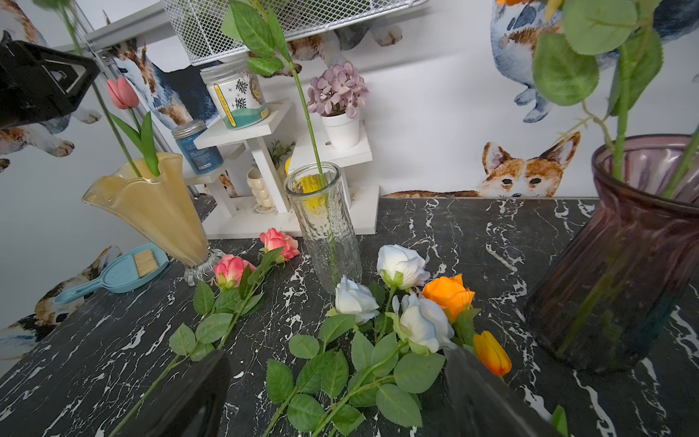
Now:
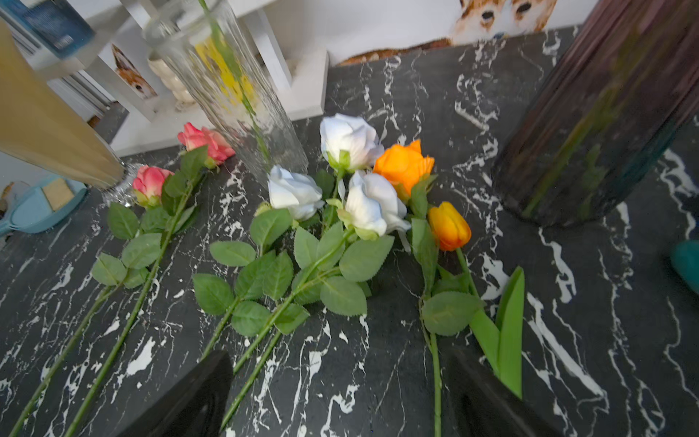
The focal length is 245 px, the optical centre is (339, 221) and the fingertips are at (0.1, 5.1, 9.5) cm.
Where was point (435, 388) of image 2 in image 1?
out of view
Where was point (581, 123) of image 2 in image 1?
[600, 282]
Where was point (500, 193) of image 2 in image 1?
[533, 330]
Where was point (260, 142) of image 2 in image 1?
[333, 256]
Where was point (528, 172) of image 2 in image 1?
[558, 316]
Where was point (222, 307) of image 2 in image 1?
[282, 396]
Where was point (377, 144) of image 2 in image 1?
[425, 271]
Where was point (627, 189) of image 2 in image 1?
[646, 346]
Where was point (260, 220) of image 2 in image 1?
[330, 321]
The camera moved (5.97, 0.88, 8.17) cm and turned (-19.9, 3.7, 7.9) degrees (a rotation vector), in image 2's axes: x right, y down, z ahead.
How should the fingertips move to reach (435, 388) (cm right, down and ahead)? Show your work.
In image 1: out of view, so can't triangulate
Estimated depth ≈ 20.4 cm
Right of the camera ≈ 8.0 cm
Down from the camera ≈ 13.0 cm
From the fingertips = (right, down, depth) − fingertips = (8.0, 13.0, 20.4) − (0.1, 5.1, 9.5) = (7.9, 7.9, 10.9) cm
Is that point where the fingertips would close? no
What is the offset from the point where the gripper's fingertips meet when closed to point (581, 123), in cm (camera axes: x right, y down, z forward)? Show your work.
In image 1: (600, 282)
Lens distortion: small, but non-square pixels can throw off triangulation
Estimated depth ≈ 16.1 cm
Right of the camera ≈ 16.0 cm
Down from the camera ≈ -6.0 cm
From the fingertips = (right, down, depth) − fingertips = (16.0, -6.0, 16.1) − (0.1, 5.1, 9.5) = (15.9, -11.1, 6.6) cm
Is that point where the fingertips would close? no
